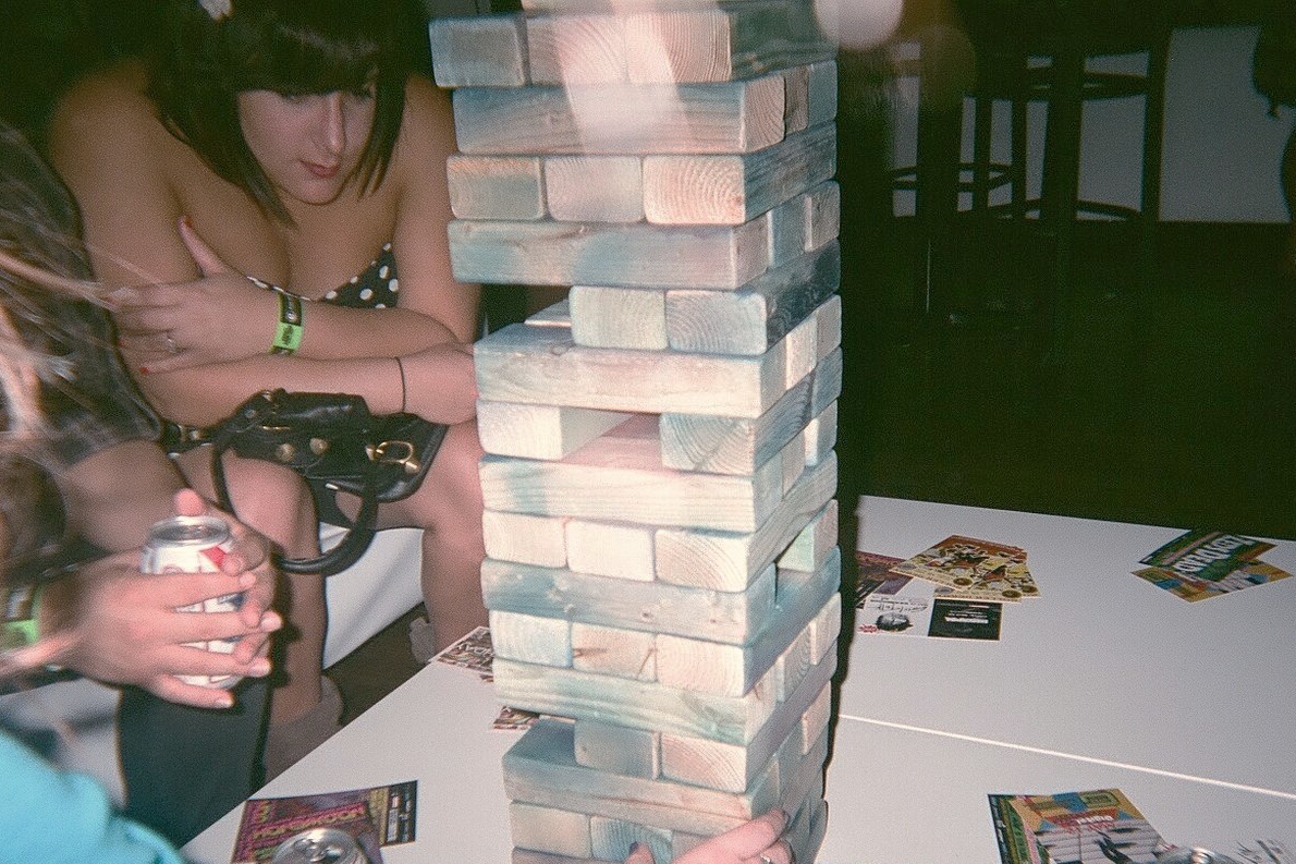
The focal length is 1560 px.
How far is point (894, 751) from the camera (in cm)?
121.6
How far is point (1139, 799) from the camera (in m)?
1.133
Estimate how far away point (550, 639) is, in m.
0.984
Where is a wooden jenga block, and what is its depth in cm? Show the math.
Position in the image: (623, 118)
Edges: (457, 121), (781, 114)
Span in the image = √((781 - 457)² + (121 - 114)²) = 324 px
Physical span ≈ 18.0 cm
Depth = focal length × physical span / span in the image = 1560 × 18.0 / 324 = 86.7 cm
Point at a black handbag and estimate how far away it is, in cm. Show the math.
Position in the image: (330, 457)
Edges: (204, 432), (424, 476)
Span in the image = √((424 - 204)² + (476 - 432)²) = 224 px
Physical span ≈ 24.3 cm
Depth = focal length × physical span / span in the image = 1560 × 24.3 / 224 = 169.2 cm
